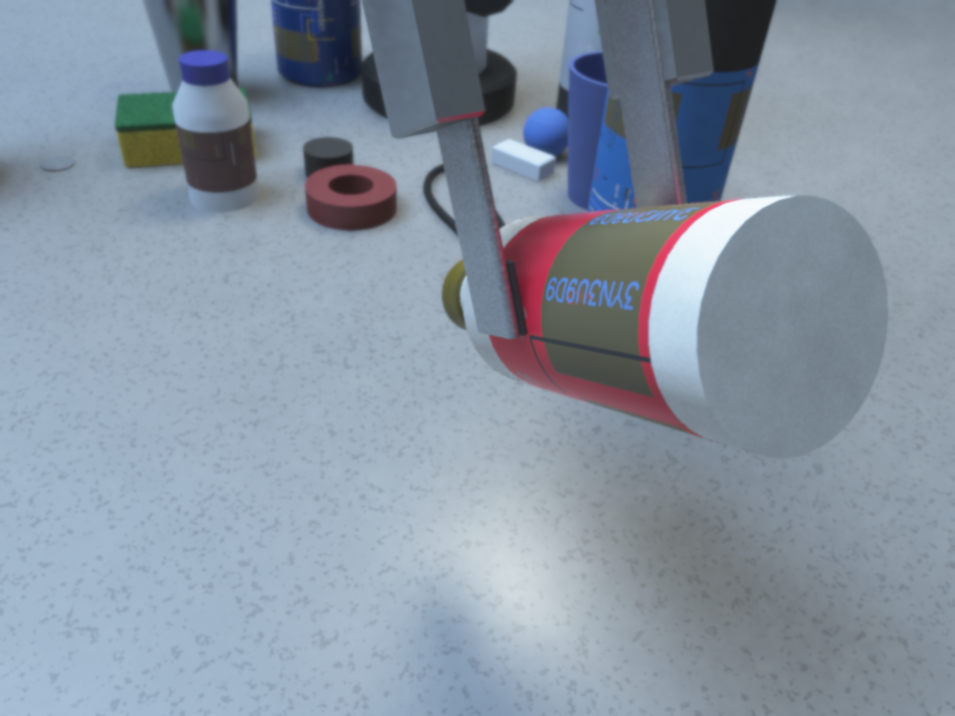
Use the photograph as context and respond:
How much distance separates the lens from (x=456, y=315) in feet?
0.971

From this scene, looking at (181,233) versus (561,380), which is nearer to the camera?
(561,380)

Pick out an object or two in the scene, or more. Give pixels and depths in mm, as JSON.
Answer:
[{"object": "cap", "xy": [326, 153], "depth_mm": 583}]

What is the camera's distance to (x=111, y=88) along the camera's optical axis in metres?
0.713

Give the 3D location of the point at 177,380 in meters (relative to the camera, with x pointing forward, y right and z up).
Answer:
(0.409, -0.157, -0.012)

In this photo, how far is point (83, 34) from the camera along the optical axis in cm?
82.3

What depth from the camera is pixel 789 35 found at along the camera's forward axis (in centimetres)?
97.9

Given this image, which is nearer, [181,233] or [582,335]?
[582,335]

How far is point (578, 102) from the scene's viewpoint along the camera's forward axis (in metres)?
0.537

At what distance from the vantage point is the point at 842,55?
0.927 metres

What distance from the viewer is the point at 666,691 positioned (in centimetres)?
29.1

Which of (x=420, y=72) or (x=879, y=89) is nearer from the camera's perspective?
(x=420, y=72)

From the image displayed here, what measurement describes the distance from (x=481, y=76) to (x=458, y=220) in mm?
517

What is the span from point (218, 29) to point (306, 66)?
0.095 metres

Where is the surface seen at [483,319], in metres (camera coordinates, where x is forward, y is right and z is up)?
(0.227, 0.002, 0.011)

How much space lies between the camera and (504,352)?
0.776 ft

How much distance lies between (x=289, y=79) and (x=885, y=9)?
0.876 meters

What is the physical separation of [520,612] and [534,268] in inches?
6.30
